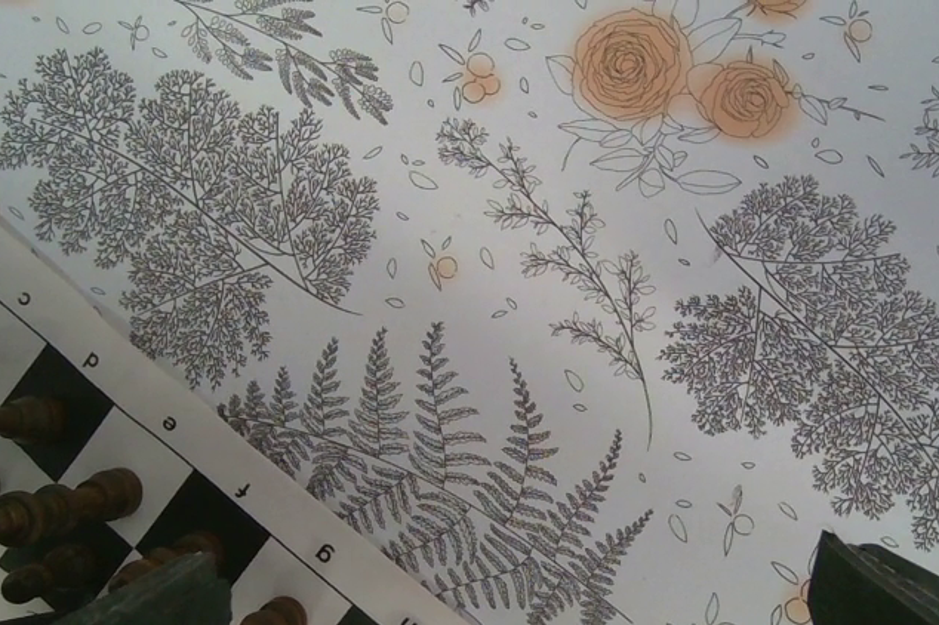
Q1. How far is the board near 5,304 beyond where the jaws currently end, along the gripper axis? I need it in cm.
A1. 14.4

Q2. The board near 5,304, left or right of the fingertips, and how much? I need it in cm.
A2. left 19.8

